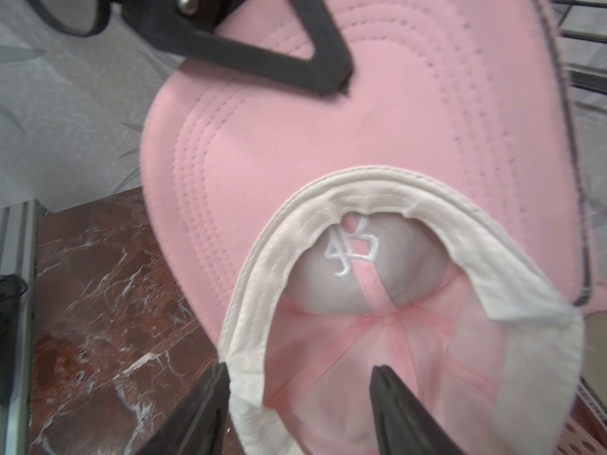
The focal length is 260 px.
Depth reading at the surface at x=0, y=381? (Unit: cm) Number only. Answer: 29.7
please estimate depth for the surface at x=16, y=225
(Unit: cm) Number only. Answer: 48.5
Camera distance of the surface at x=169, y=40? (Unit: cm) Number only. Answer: 9.9
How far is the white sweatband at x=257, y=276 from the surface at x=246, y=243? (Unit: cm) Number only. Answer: 1.8
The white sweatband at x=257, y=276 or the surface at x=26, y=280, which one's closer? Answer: white sweatband at x=257, y=276
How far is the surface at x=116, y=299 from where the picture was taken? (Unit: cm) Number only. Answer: 38.6
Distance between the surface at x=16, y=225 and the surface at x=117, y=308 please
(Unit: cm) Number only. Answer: 32.4
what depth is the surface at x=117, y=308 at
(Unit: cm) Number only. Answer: 37.5
